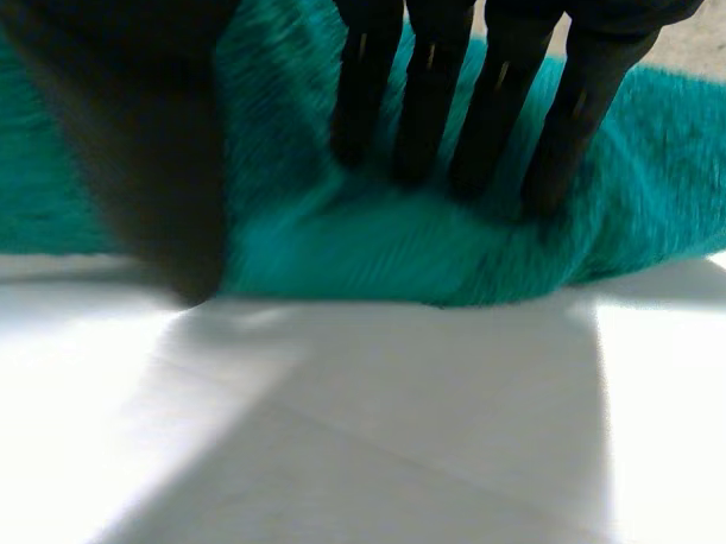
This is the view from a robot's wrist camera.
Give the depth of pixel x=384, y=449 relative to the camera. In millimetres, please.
I'd say 143 millimetres.
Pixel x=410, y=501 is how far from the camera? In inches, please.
Looks like 5.3 inches.
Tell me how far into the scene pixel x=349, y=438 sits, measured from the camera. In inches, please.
Estimated at 5.7 inches.
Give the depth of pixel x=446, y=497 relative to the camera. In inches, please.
Somewhere near 5.4 inches.
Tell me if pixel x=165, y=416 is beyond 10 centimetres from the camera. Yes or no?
Yes.
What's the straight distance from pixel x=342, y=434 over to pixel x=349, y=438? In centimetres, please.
They're about 0.3 centimetres apart.
